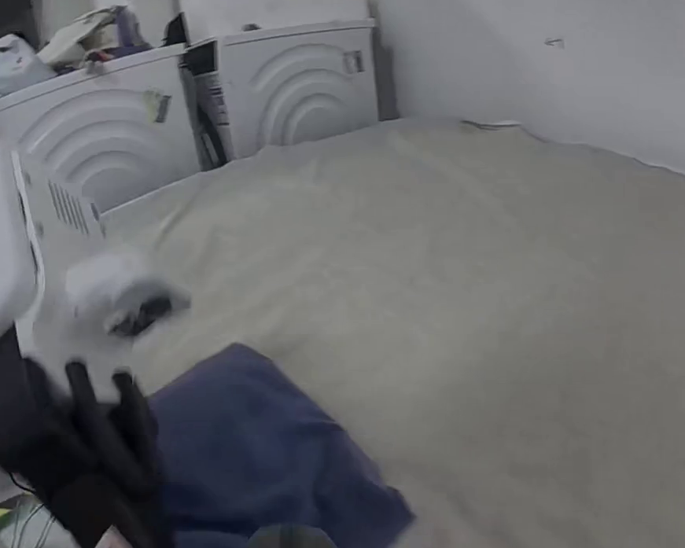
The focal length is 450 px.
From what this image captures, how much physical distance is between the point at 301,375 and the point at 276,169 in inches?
26.16

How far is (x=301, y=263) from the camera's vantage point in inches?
21.10

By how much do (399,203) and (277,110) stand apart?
2.411ft

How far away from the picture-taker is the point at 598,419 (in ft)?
0.91

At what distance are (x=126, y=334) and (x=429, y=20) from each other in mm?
1475

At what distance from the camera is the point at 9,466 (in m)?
0.12

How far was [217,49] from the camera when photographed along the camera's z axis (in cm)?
107.7

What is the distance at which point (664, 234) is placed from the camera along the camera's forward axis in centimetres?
51.4

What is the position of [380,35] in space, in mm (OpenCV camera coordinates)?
(153, -877, 1510)

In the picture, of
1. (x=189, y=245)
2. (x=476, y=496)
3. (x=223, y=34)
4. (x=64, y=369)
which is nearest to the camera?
(x=64, y=369)

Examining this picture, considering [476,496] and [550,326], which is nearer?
[476,496]

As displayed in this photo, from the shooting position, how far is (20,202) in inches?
6.20

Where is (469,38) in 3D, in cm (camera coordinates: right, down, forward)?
(39.4, -72.1, 122.9)

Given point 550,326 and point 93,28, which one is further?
point 93,28

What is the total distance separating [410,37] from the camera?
1.40 meters

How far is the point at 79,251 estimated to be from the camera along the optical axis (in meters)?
0.18

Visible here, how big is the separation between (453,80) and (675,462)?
1.34m

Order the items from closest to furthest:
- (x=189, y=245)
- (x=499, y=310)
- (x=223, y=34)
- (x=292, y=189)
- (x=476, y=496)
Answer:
(x=476, y=496) → (x=499, y=310) → (x=189, y=245) → (x=292, y=189) → (x=223, y=34)

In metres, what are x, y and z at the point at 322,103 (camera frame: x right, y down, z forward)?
(-0.052, -0.533, 1.336)

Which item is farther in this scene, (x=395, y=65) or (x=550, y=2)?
(x=395, y=65)

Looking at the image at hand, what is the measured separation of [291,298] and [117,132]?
2.689 ft

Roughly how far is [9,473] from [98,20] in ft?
4.13

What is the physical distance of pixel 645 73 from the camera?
85.2cm
